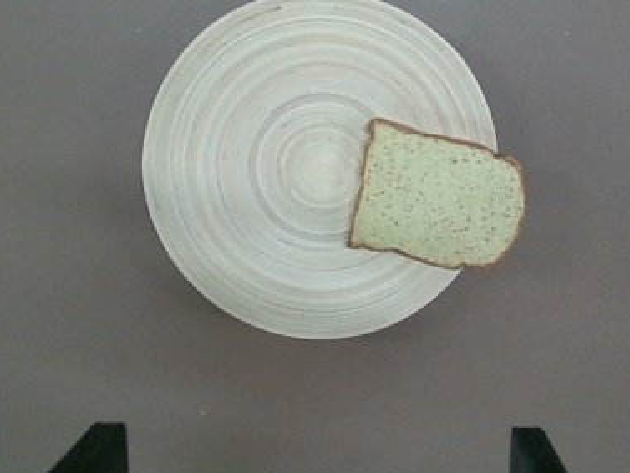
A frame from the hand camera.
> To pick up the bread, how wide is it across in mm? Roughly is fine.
138
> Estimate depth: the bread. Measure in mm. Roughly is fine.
549
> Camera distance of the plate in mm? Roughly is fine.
558
